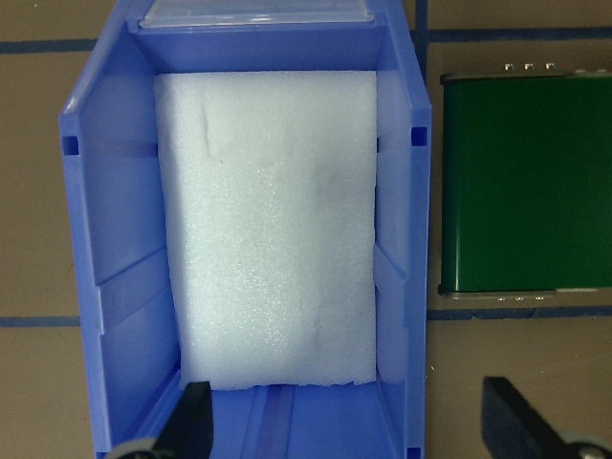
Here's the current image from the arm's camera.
depth of the spot at (x=77, y=86)
(in meters) -> 0.258 m.
i need the depth for the spot at (x=66, y=216)
(in meters) -> 0.386 m.
What's the depth to the spot at (x=298, y=405)? (in meters) -> 0.352 m.
Which lies at the greater depth: the spot at (x=577, y=269) or the spot at (x=487, y=426)? -> The spot at (x=577, y=269).
Depth to the spot at (x=417, y=280), please. (in meters) -> 0.255 m.
